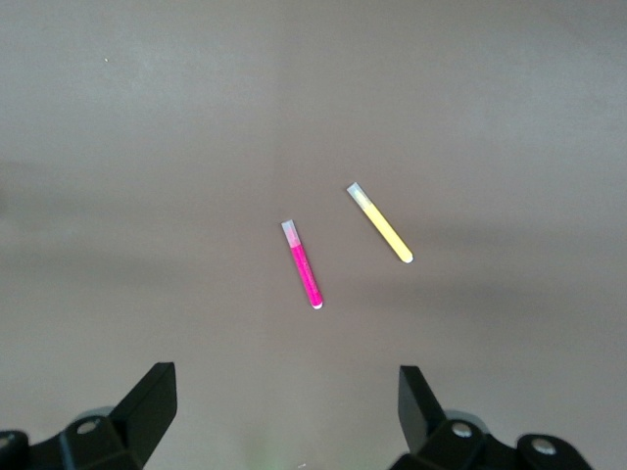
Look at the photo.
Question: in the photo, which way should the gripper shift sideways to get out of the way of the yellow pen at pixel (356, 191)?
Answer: left

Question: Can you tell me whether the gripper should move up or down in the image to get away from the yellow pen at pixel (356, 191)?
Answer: down

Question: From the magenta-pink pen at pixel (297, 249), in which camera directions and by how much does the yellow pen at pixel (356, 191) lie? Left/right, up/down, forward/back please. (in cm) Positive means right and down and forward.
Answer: (7.8, -7.7, -2.3)

